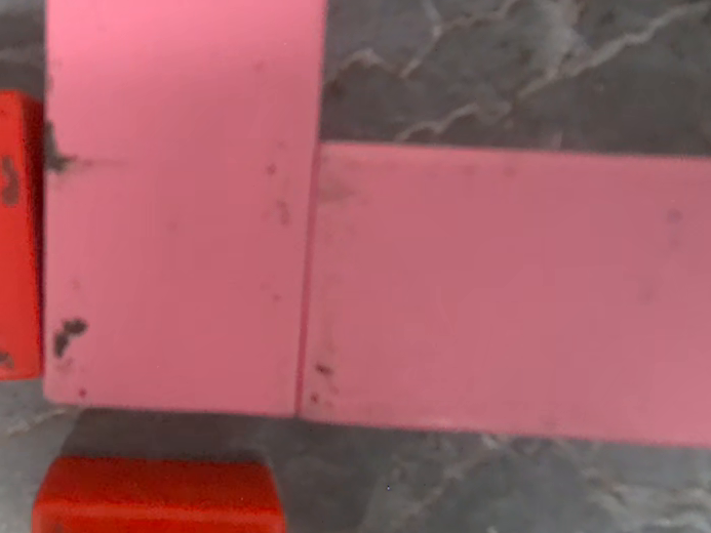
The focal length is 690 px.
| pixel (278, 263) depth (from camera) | 0.076m |
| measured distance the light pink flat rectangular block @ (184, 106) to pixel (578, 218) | 0.043m |
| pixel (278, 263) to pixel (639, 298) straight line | 0.038m |
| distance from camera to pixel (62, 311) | 0.071m |
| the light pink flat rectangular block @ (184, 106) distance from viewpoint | 0.071m |
